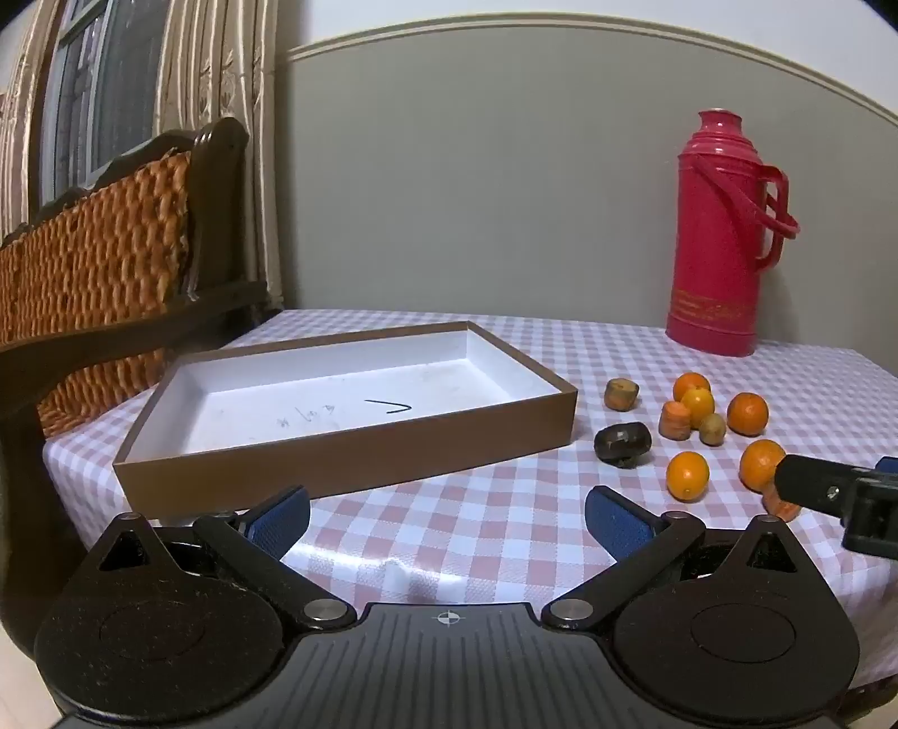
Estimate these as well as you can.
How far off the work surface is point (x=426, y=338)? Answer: 32 mm
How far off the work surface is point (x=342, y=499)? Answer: 0 mm
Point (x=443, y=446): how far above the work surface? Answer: 22 mm
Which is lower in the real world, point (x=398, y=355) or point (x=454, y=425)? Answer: point (x=398, y=355)
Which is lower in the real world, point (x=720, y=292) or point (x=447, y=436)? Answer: point (x=447, y=436)
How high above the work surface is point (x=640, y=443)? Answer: 20 mm
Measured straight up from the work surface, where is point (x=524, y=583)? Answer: 0 mm
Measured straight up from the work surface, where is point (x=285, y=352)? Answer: 37 mm
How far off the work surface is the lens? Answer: 166 mm
